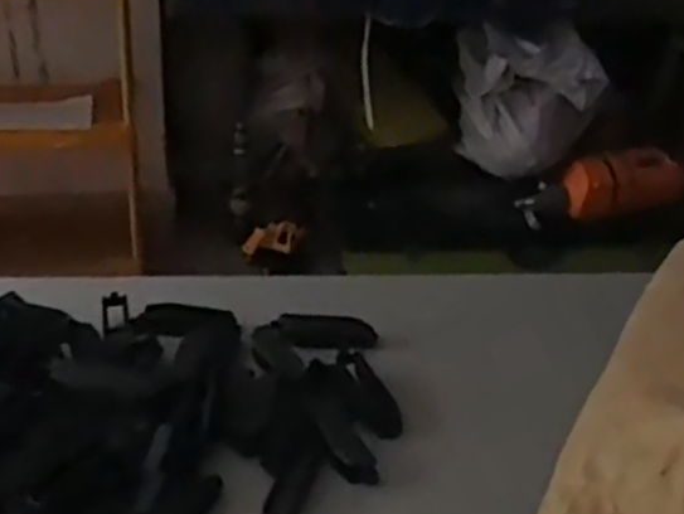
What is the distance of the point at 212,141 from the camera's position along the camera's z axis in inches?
75.41

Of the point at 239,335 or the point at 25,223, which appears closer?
the point at 239,335

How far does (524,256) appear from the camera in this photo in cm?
182.8

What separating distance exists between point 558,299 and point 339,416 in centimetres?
23.4

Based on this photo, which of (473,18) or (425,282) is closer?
(425,282)

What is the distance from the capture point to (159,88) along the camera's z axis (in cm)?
182.2

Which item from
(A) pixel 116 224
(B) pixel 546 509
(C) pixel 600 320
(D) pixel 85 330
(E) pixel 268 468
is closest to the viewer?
(B) pixel 546 509

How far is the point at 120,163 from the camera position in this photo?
1.59 metres

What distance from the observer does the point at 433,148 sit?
1.83 metres

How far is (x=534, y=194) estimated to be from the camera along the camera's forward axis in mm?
1828

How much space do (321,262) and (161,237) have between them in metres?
0.35

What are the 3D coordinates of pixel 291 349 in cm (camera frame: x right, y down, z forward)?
(-3.5, 6.5, 63.9)

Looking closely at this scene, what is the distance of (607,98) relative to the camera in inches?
81.87

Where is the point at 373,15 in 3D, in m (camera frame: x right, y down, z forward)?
(0.059, -0.451, 1.704)

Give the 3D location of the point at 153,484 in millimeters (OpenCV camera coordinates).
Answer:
(-105, 126, 507)

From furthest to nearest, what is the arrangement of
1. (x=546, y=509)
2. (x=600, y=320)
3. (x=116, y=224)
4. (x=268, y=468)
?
(x=116, y=224) → (x=600, y=320) → (x=268, y=468) → (x=546, y=509)

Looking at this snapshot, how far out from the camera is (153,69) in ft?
5.89

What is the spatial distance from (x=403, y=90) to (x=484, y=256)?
37.1 centimetres

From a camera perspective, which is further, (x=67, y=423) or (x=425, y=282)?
(x=425, y=282)

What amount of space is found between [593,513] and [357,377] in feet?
0.65

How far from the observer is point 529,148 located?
5.879 feet

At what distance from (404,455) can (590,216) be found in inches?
54.26

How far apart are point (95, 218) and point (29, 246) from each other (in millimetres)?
170
